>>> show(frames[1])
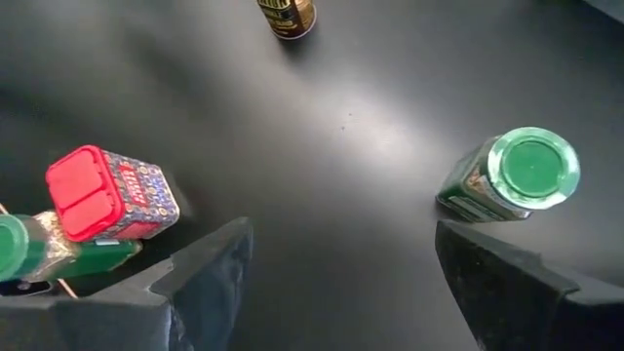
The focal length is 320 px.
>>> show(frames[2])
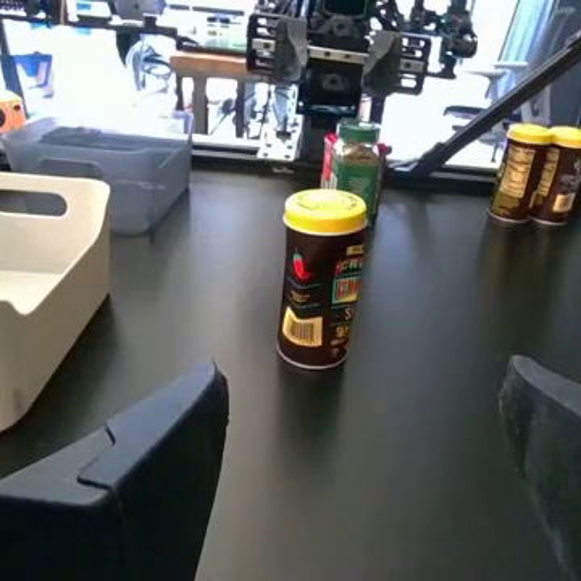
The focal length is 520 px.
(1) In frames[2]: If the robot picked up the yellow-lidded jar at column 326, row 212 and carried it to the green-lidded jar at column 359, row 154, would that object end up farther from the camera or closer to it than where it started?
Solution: Farther
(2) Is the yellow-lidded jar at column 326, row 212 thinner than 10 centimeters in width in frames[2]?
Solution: Yep
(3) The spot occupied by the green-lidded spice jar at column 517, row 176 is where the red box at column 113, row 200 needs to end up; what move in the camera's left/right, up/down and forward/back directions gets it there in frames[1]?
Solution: Right by 25.9 centimeters, up by 1.8 centimeters and back by 7.0 centimeters
